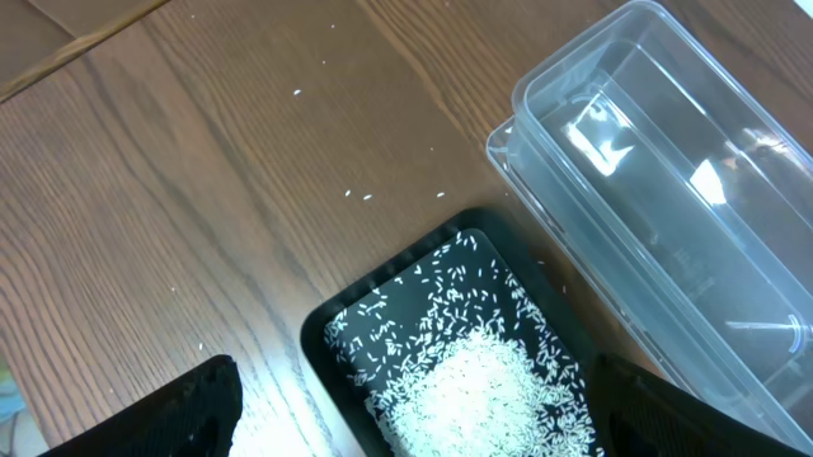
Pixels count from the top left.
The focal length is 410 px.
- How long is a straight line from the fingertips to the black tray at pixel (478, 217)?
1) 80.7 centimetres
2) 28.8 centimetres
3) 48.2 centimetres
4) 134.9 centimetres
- 2) 28.8 centimetres
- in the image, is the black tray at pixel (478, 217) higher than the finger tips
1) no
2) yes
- 2) yes
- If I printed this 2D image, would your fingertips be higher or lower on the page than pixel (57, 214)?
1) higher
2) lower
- 2) lower
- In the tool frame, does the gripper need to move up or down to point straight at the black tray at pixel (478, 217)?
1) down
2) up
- 1) down
